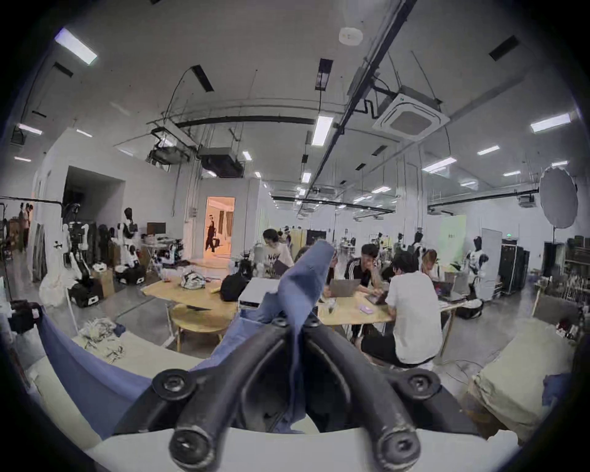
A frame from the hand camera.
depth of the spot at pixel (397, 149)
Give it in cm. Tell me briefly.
Around 580 cm.
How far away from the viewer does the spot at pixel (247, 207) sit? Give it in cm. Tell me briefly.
It's roughly 604 cm from the lens.
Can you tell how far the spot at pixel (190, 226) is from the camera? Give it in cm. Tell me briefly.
553 cm from the camera.
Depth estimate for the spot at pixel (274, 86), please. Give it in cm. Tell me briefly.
Somewhere near 358 cm.
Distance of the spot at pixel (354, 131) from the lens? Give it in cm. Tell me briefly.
557 cm from the camera.
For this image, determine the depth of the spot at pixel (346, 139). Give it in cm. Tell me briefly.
I'd estimate 617 cm.
